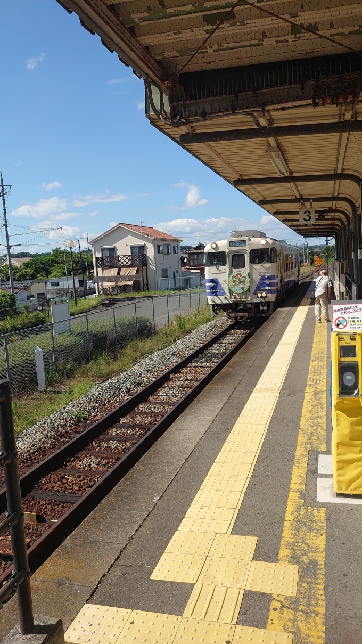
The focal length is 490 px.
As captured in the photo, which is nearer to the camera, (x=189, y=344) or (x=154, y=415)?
(x=154, y=415)

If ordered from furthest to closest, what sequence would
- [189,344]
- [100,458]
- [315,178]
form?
[189,344], [315,178], [100,458]

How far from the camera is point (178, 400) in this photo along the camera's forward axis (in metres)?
9.19

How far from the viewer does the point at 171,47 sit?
615cm

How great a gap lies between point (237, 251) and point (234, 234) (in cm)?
88

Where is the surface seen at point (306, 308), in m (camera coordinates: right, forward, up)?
(5.10, 19.75, 0.56)

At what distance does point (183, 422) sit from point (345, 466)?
10.6 ft

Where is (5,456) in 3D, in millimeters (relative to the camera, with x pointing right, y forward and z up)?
(-858, 2379, -657)

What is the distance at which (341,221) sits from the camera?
82.0ft

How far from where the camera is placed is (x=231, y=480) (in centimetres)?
485

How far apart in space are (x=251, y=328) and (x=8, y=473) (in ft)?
52.3

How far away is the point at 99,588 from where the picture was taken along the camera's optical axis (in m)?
3.42

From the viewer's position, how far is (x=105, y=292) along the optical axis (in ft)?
172

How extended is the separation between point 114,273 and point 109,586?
5003cm

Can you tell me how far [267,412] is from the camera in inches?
271

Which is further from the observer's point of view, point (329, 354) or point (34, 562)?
point (329, 354)

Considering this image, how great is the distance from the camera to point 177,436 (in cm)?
654

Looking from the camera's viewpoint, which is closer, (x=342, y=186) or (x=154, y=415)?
(x=154, y=415)

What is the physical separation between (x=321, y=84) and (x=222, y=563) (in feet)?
20.0

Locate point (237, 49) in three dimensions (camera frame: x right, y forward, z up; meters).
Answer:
(0.72, 6.20, 3.47)

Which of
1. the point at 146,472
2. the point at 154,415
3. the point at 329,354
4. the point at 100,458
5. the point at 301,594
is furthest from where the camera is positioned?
the point at 329,354

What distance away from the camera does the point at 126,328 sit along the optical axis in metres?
16.8

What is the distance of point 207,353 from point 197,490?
904 centimetres
